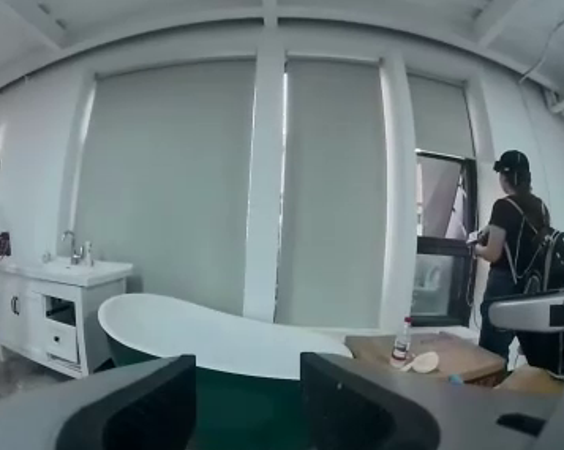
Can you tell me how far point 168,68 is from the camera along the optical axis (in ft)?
5.679

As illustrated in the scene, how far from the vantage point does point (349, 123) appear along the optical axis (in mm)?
1752

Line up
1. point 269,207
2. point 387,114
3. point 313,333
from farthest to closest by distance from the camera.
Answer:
1. point 387,114
2. point 269,207
3. point 313,333

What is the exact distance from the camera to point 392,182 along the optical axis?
167.9cm

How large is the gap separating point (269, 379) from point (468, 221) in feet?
6.776

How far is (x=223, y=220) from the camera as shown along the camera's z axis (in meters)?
1.650

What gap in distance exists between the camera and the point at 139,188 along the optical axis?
1652 mm

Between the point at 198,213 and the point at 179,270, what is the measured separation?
0.445 metres

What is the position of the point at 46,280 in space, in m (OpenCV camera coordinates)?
(-1.339, 0.304, 0.956)

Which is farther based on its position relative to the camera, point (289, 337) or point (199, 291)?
point (199, 291)

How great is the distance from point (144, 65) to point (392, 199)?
2.340 meters

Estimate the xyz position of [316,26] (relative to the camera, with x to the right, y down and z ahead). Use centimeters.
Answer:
(31.6, -156.4, 160.4)

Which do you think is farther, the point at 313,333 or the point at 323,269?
the point at 323,269

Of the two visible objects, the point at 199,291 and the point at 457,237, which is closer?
the point at 199,291

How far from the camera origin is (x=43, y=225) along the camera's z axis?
143.5 cm

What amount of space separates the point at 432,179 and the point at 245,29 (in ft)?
6.335

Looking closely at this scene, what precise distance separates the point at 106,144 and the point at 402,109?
7.711ft

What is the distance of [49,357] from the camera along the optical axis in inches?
36.62

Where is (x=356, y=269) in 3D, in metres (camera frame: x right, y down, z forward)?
(0.537, 0.312, 1.686)

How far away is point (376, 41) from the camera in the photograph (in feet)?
5.266

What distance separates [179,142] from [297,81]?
104.8 centimetres

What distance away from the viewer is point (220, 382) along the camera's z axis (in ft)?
2.530

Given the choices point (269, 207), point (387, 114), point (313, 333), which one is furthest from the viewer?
point (387, 114)
